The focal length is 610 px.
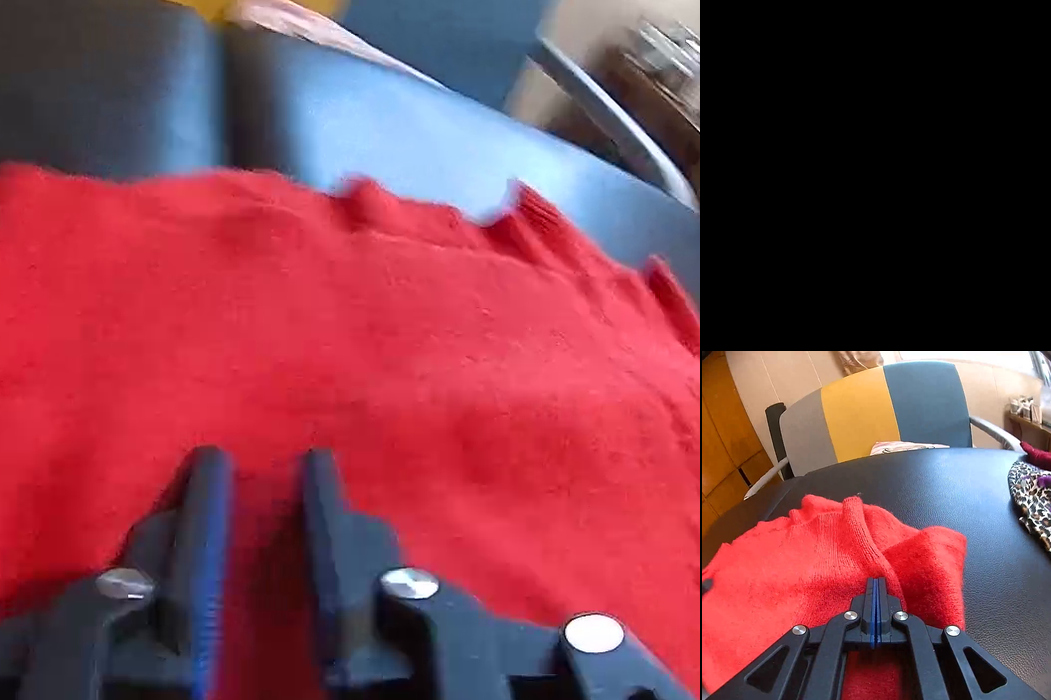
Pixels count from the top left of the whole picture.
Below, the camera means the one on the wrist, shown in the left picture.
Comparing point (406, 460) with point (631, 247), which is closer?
point (406, 460)

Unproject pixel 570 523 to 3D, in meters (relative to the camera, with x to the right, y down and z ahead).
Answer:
(0.060, 0.047, 0.152)

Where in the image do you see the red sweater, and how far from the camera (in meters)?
(372,365), 0.162 meters

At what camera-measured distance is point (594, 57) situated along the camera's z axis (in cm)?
130.2

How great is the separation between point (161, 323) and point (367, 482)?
0.064m

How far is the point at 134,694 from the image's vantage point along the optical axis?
0.064m

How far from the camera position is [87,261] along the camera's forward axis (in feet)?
0.495

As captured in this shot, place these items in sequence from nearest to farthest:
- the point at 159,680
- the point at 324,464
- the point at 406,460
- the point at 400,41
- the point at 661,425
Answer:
the point at 159,680
the point at 324,464
the point at 406,460
the point at 661,425
the point at 400,41

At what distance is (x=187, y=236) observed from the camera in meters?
0.172

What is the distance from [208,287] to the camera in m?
0.160

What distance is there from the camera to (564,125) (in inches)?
56.71

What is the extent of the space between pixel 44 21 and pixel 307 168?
0.173 m

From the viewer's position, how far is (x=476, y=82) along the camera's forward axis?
947 millimetres

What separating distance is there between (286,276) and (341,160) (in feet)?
0.476

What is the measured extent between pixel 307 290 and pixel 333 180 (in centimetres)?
12.5

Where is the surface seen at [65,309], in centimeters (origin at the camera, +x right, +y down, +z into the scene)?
(-7.0, -0.9, 13.8)

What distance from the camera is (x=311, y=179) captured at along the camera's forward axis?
0.274 m

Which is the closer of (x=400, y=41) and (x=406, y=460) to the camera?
(x=406, y=460)
